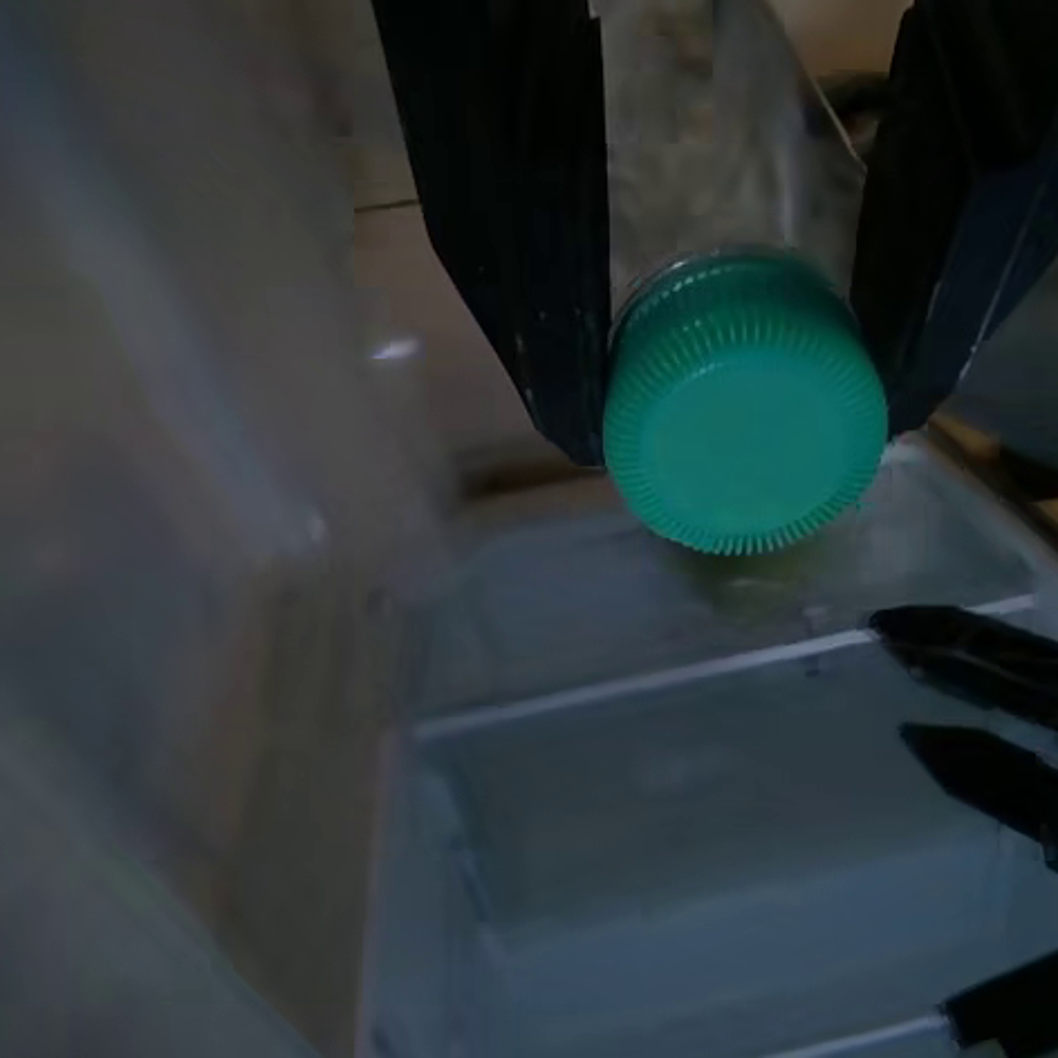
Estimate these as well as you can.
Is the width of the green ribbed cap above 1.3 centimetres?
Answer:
Yes.
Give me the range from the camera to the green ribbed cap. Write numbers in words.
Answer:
Nine centimetres.
